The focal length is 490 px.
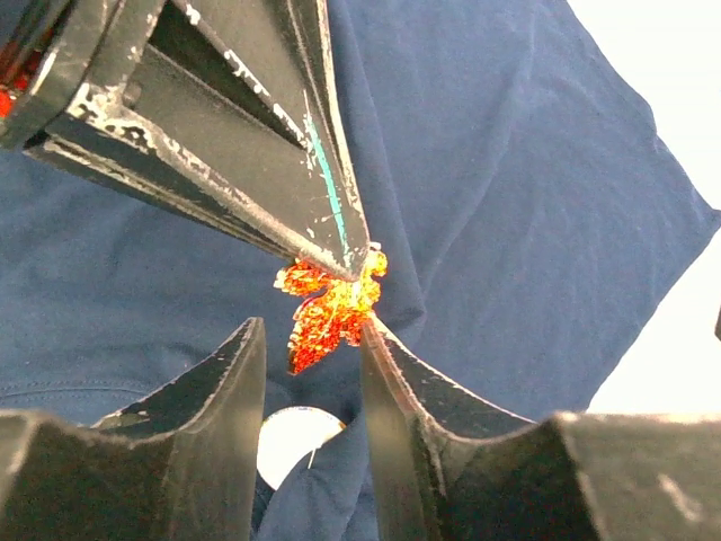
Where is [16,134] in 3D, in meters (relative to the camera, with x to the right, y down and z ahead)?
(-0.063, -0.025, 0.083)

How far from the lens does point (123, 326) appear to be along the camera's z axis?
20.5 centimetres

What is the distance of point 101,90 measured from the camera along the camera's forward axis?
65mm

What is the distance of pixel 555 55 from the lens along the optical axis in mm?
437

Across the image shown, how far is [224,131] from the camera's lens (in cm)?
9.5

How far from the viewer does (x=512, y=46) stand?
16.11 inches

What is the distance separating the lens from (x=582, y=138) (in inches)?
16.61

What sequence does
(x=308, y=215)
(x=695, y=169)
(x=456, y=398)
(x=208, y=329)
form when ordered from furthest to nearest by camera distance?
(x=695, y=169), (x=208, y=329), (x=308, y=215), (x=456, y=398)

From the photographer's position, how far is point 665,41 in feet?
1.808

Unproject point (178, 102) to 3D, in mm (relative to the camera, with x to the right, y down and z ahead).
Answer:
(-34, -31, 87)

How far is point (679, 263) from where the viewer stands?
44.0cm

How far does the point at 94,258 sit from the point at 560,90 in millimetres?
387

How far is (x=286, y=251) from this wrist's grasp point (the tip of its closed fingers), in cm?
4.0

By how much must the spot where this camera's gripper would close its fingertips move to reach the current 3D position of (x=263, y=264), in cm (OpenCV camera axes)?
(-3.5, -2.0, 9.9)

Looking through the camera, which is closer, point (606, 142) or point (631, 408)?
point (631, 408)

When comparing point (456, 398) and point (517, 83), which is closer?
point (456, 398)

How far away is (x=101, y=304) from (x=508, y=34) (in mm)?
376

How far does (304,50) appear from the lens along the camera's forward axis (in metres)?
0.108

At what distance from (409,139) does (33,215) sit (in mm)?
222

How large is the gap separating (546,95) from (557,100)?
0.012 m

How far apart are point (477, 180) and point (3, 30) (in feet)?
1.017

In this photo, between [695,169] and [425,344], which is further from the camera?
[695,169]

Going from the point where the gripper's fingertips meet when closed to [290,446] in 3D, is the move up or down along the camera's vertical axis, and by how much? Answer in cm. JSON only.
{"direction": "down", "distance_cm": 5.3}

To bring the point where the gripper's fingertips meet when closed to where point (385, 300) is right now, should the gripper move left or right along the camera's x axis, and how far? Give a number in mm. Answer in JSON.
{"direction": "right", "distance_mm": 27}

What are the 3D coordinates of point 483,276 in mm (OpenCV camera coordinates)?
(78, 4, 322)

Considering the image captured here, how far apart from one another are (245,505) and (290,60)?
0.090 m

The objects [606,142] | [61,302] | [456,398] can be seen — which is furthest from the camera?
[606,142]
